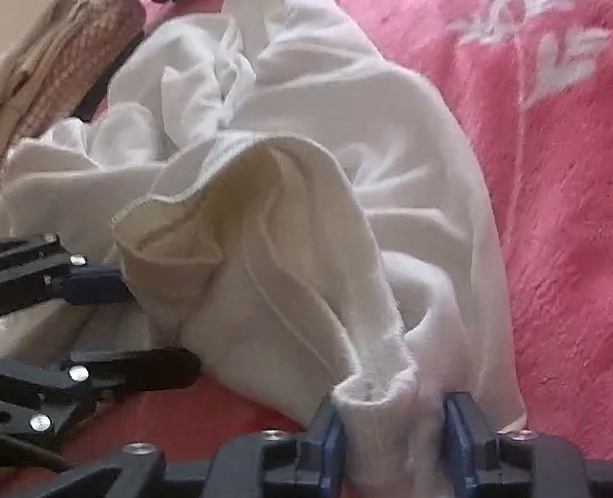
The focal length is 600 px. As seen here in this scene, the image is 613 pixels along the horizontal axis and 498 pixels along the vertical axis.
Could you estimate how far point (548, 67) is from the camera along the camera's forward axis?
22.8 cm

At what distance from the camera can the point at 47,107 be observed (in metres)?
0.612

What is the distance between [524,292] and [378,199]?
0.054m

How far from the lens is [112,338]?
0.289 m

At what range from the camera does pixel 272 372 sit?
0.591ft

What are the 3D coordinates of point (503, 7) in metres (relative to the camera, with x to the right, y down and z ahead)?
(0.094, -0.121, 0.275)

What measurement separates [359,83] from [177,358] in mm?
127

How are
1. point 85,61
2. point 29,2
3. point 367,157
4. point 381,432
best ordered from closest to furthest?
1. point 381,432
2. point 367,157
3. point 85,61
4. point 29,2

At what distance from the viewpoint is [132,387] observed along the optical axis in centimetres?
23.5

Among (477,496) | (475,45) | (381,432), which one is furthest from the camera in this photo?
(475,45)

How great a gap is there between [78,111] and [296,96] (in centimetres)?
47.9

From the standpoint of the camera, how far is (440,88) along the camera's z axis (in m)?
0.265

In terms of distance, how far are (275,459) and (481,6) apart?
0.266 m

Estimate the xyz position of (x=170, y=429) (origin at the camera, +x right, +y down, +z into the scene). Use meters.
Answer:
(-0.060, 0.076, 0.250)

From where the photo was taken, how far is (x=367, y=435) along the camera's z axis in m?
0.117

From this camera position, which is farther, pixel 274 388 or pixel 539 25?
pixel 539 25

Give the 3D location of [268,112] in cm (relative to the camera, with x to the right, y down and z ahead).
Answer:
(-1.7, -5.7, 25.3)

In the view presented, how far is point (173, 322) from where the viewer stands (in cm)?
23.6

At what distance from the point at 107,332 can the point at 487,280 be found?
0.665 ft

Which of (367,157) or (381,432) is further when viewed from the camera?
(367,157)

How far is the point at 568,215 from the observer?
0.609ft

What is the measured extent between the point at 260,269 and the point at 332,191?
0.107ft

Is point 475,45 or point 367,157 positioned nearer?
point 367,157
